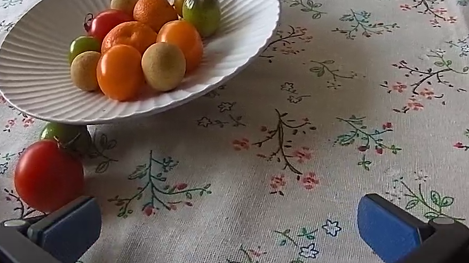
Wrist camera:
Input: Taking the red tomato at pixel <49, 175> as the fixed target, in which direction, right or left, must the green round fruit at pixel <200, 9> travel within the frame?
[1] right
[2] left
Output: [2] left
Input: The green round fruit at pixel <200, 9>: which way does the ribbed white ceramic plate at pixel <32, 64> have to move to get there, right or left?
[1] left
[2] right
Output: [2] right
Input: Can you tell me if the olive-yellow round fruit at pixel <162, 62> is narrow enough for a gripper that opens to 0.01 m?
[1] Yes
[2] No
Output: [2] No
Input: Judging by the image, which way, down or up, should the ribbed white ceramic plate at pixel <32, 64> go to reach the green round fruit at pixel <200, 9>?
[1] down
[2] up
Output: [2] up
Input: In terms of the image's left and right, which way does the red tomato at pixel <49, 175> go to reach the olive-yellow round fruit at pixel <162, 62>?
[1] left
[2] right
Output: [2] right
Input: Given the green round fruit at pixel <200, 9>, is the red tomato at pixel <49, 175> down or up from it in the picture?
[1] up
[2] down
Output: [2] down
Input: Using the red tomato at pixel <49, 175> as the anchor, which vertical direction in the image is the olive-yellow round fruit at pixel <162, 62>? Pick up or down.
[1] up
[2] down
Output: [1] up
